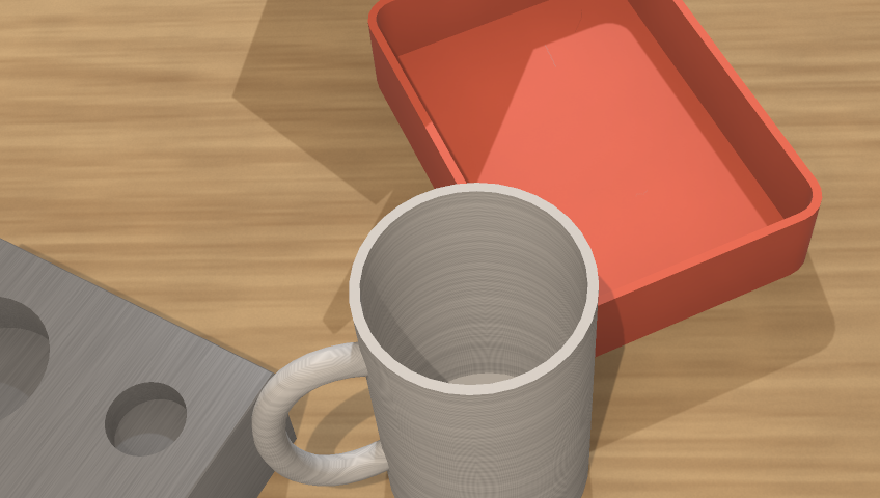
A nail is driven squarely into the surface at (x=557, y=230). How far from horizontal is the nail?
0 deg
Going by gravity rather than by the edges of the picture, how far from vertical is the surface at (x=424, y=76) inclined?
90 deg
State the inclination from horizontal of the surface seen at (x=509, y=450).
90 deg
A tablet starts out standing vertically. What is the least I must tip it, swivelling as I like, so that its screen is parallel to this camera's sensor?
56 deg
